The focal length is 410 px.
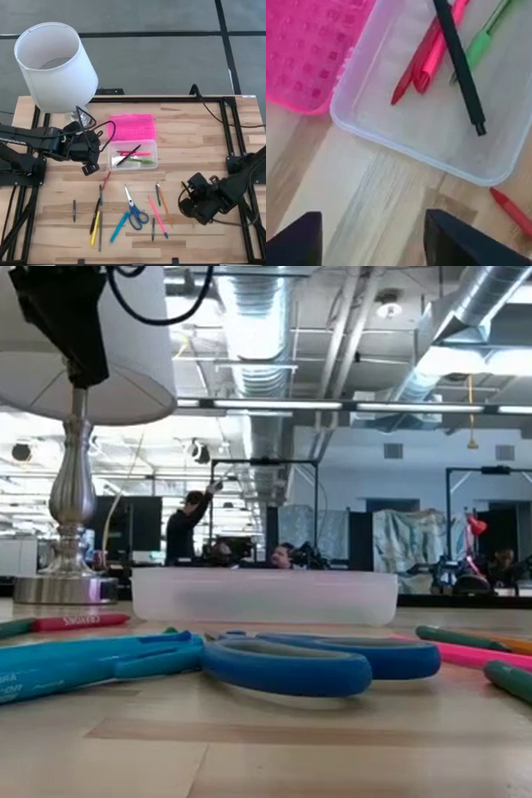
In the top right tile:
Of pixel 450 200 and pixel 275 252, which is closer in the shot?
pixel 275 252

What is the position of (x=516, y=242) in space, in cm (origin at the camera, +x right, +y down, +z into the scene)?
(8.1, 7.8, 29.4)

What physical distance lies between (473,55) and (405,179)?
10.5 centimetres

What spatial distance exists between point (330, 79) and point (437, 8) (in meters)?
0.099

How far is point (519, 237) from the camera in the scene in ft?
0.965

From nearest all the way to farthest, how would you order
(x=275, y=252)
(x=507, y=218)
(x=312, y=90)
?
(x=275, y=252) < (x=507, y=218) < (x=312, y=90)

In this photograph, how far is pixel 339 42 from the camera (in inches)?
13.28

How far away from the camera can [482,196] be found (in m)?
0.303

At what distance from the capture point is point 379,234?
0.305 meters

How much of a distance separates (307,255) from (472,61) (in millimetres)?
261

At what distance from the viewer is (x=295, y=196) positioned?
318 mm

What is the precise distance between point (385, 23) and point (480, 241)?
0.859 feet

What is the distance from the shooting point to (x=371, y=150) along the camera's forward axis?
319 millimetres

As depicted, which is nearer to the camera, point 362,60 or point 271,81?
point 362,60

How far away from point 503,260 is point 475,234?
0.52 inches

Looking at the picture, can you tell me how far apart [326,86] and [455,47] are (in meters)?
0.105

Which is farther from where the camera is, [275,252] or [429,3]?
[429,3]

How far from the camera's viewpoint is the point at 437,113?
0.315 metres

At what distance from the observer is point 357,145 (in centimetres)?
32.1

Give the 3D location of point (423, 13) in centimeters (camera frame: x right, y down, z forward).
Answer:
(1.8, -9.4, 33.2)

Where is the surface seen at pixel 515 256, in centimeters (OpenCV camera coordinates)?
(2.2, 2.4, 7.9)

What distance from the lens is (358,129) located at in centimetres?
29.4

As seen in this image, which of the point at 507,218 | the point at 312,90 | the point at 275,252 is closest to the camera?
the point at 275,252
